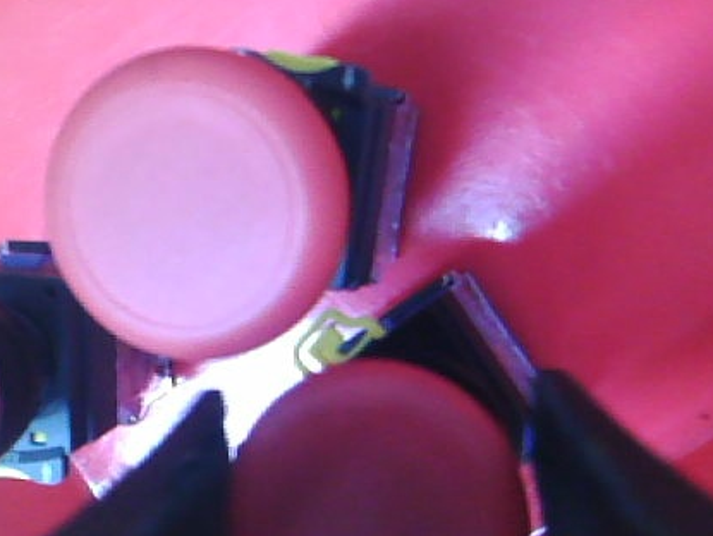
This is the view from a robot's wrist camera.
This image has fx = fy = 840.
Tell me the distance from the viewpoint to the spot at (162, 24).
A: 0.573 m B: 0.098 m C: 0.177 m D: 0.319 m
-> C
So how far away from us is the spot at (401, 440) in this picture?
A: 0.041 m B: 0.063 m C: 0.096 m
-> C
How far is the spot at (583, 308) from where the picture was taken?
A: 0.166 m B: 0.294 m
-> A
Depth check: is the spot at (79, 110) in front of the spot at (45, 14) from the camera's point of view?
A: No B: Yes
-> B
